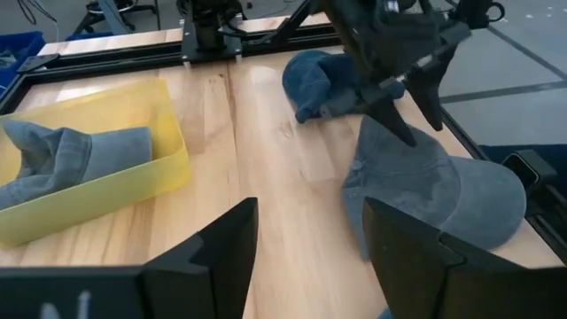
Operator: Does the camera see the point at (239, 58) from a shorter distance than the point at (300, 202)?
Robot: no
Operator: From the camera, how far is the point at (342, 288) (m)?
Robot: 0.310 meters
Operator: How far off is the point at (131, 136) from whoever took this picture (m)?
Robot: 0.384 meters
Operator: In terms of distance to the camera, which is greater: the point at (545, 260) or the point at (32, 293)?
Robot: the point at (545, 260)
